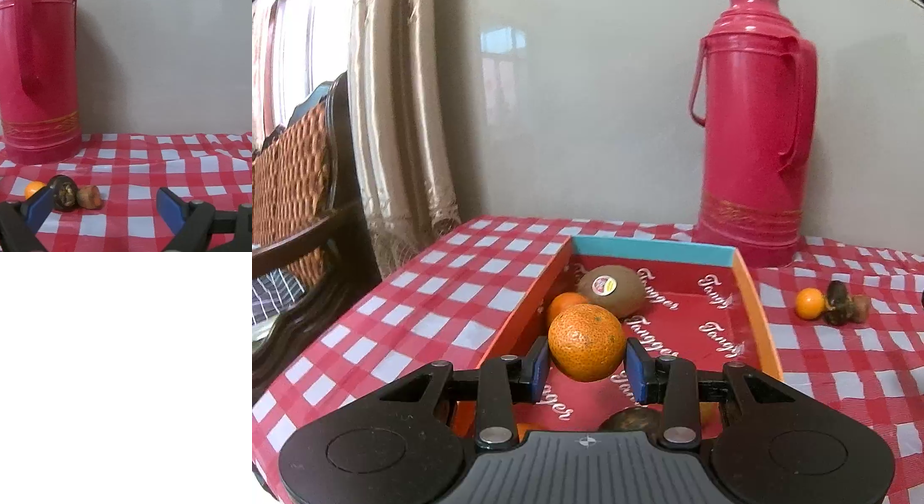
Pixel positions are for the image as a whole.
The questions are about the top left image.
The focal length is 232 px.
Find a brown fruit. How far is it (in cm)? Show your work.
Location: (90, 197)
Opposite edges: (77, 200), (101, 195)
Apparent size = sqrt((101 - 77)^2 + (200 - 195)^2) = 25 px
True size: about 3.0 cm
Distance from the camera = focal length * true size / apparent size = 232 * 3.0 / 25 = 27.8 cm
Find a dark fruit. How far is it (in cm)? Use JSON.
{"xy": [65, 195], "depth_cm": 26.6}
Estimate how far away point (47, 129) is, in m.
0.361
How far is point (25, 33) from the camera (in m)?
0.263
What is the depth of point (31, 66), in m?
0.290
